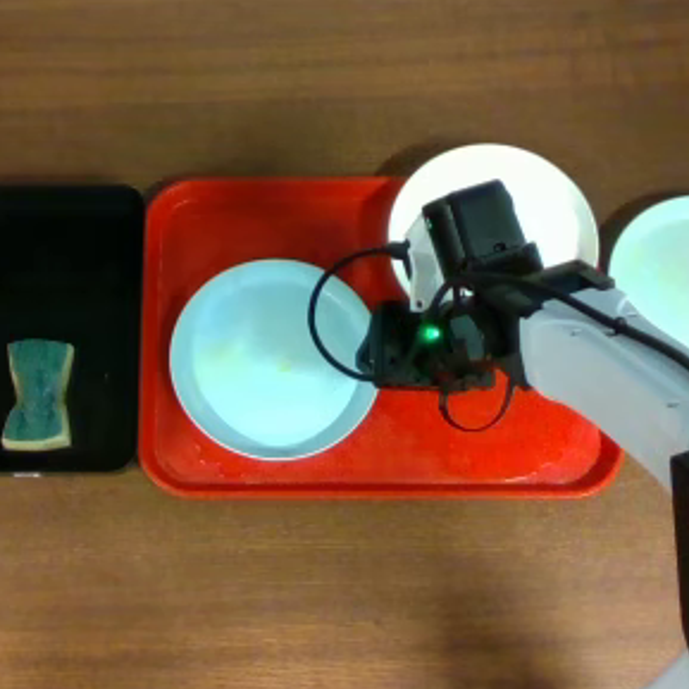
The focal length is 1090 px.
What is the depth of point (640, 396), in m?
0.546
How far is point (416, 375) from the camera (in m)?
0.828
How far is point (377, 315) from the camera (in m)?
0.831
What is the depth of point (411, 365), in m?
0.828
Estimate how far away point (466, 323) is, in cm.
69.3
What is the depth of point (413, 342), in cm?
82.2
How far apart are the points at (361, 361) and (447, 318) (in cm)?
13.4
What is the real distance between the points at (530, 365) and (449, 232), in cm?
13.5
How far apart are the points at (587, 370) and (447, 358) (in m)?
0.198
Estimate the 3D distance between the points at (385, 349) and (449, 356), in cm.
5.5
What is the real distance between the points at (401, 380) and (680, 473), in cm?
35.5
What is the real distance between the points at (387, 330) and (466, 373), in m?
0.069
